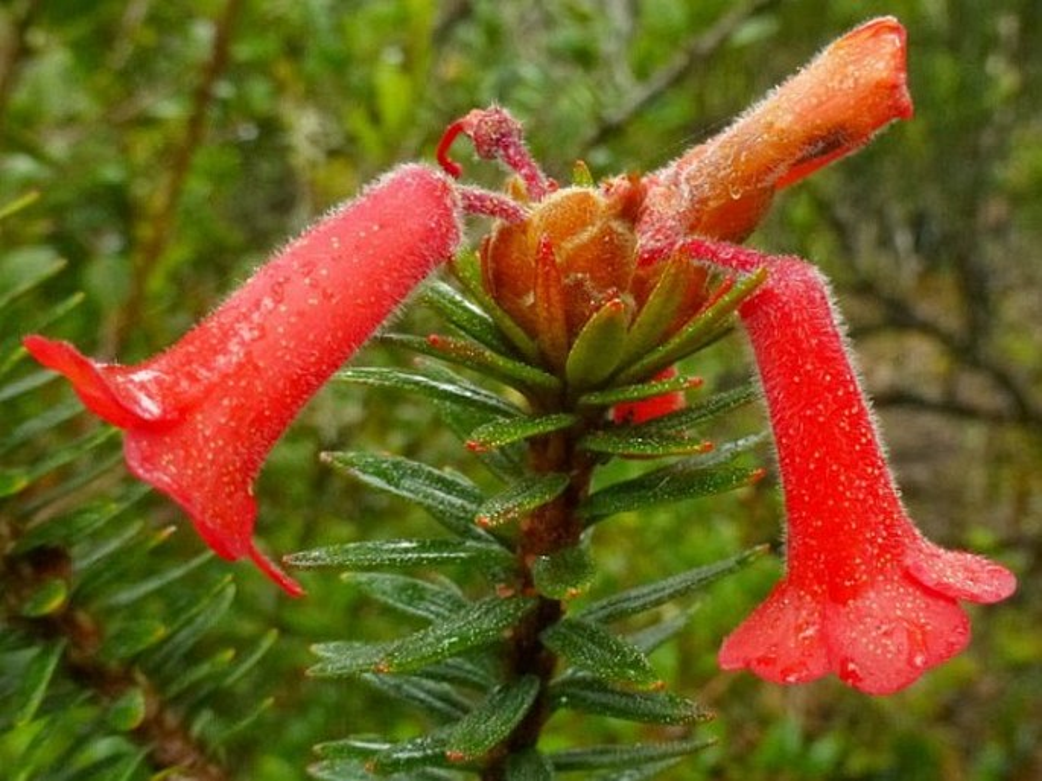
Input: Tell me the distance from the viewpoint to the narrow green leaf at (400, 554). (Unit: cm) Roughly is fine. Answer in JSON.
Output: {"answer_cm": 12}
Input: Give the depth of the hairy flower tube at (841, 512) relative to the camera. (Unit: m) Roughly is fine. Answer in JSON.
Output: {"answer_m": 0.11}
